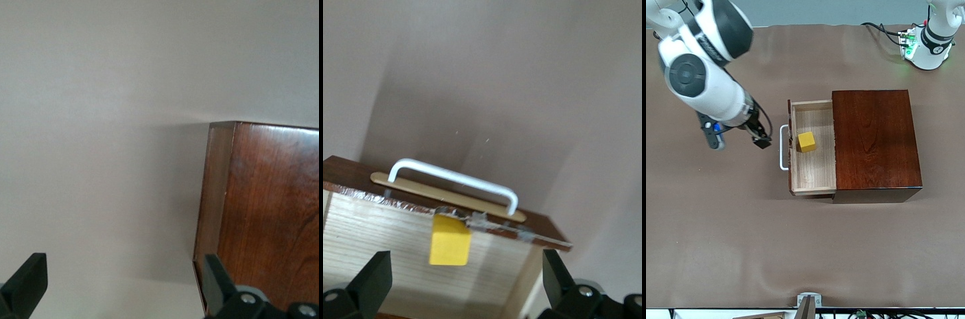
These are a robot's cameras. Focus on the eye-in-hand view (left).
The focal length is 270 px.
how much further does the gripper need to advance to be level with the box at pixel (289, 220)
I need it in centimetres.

The box at pixel (289, 220) is 25.0 centimetres ahead.

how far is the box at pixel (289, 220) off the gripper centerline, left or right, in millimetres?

Should be 244 millimetres right.

